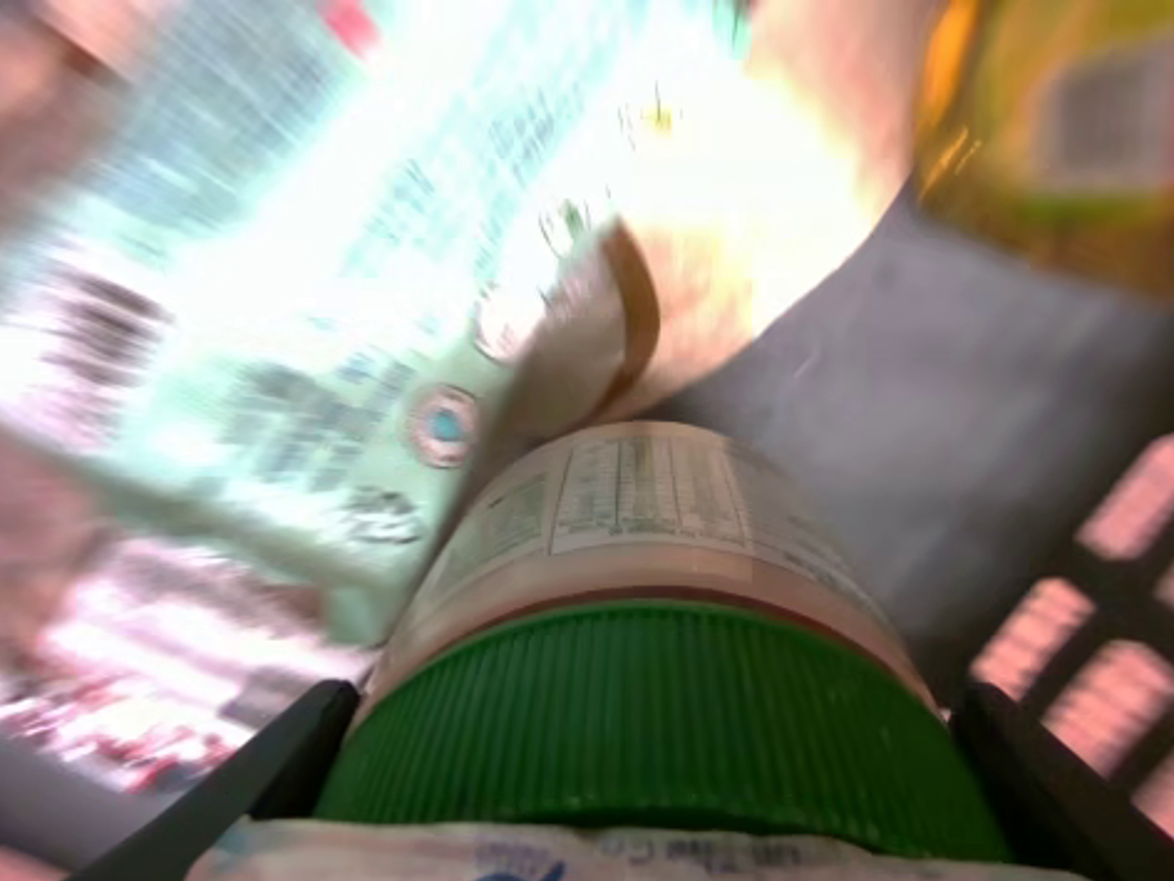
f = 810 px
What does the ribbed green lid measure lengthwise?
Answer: That's around 5.2 centimeters.
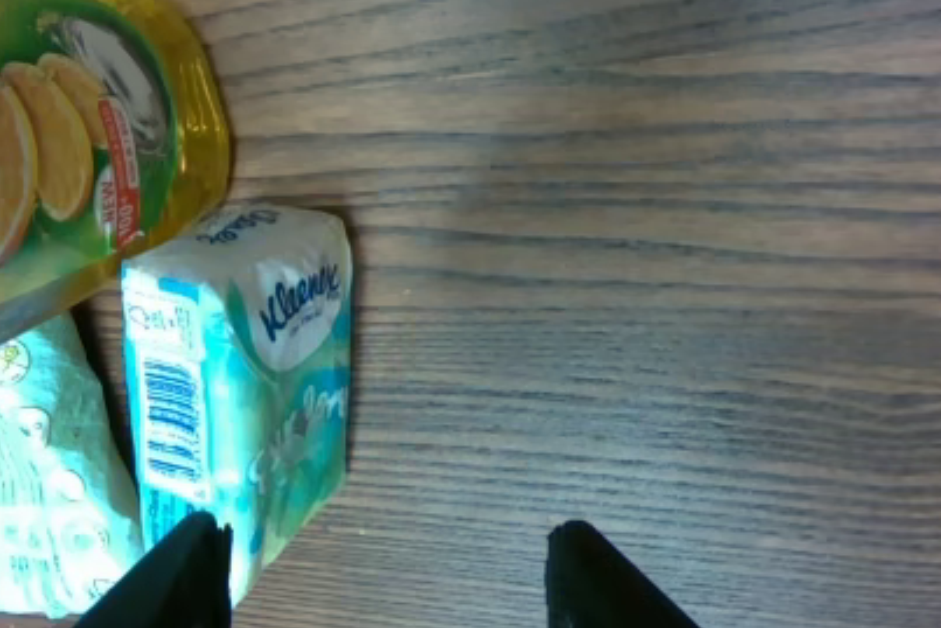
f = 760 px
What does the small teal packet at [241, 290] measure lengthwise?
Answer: That's around 8.2 centimeters.
